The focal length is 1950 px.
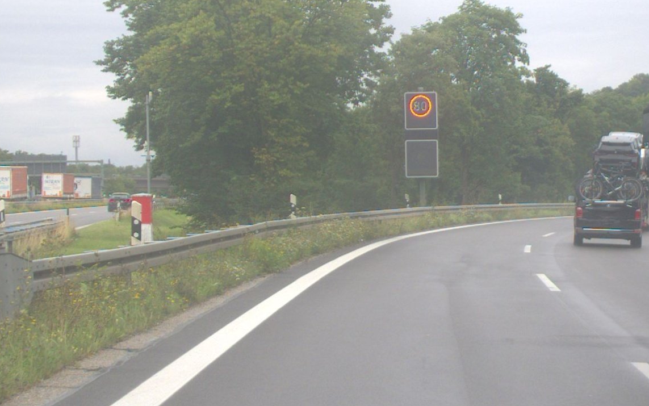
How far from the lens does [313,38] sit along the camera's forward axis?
49.5 metres

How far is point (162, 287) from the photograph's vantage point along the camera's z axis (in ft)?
67.1

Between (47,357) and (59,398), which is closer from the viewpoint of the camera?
(59,398)

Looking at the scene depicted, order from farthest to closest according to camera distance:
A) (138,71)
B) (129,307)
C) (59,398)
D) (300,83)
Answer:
(138,71)
(300,83)
(129,307)
(59,398)

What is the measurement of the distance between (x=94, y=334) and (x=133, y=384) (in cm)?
206

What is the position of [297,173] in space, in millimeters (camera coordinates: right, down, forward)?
(-735, -782, 52269)

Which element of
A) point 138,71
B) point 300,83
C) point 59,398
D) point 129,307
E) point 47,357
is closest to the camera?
point 59,398

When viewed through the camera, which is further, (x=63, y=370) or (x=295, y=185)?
(x=295, y=185)

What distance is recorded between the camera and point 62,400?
44.9 ft

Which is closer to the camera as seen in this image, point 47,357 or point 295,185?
point 47,357

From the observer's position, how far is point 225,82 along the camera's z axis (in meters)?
50.3

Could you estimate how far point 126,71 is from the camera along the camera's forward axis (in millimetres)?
59896

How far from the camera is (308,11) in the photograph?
49989mm

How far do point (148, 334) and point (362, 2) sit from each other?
3710 cm

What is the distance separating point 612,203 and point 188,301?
3083 cm

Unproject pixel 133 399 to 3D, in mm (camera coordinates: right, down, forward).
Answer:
(-1343, 1373, 13753)

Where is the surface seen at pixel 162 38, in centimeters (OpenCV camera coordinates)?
(-449, -451, 5403)

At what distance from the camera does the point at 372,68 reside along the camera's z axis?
174 ft

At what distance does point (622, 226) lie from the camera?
51.9 meters

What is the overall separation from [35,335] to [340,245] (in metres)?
26.7

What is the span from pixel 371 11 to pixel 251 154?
924cm

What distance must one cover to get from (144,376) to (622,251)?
37854mm

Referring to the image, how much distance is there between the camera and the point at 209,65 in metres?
51.1
